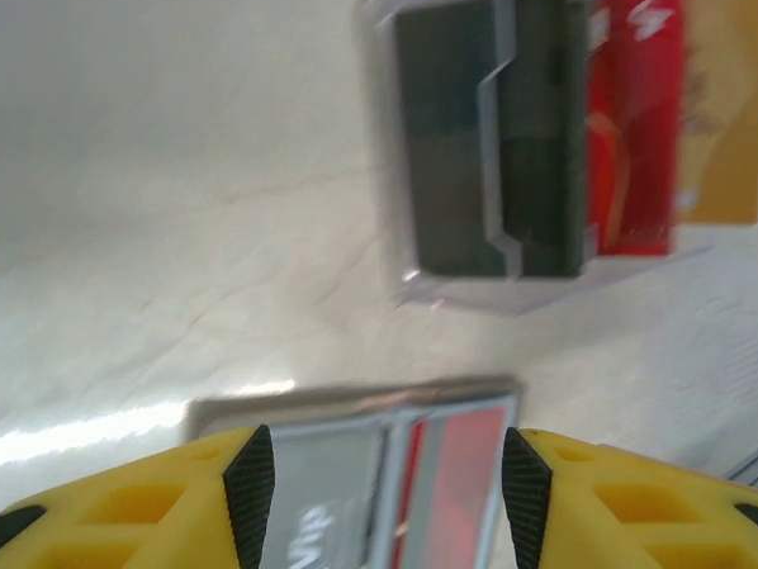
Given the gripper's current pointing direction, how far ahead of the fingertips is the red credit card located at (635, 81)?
That'd be 11 cm.
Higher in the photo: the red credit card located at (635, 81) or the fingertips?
In the photo, the red credit card located at (635, 81) appears higher than the fingertips.
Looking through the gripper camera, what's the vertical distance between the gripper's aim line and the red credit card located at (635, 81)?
Around 6 cm up, I think.
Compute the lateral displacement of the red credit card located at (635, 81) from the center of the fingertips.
Estimate: 8 cm to the right.
